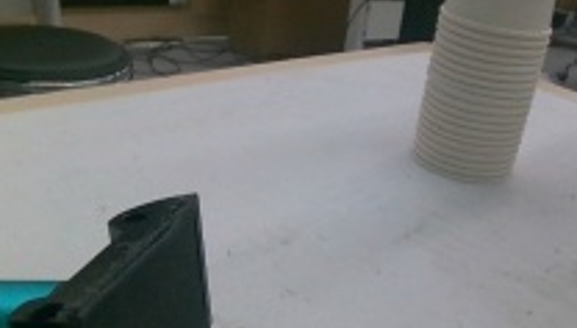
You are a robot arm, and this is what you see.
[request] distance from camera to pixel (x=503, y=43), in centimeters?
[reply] 35.2
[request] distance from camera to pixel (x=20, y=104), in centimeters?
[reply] 43.1
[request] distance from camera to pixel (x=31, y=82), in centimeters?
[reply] 112.9
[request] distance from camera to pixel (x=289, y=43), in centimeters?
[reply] 282.3
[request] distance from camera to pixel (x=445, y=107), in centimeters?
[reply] 38.3
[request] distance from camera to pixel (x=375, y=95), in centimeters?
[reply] 53.3
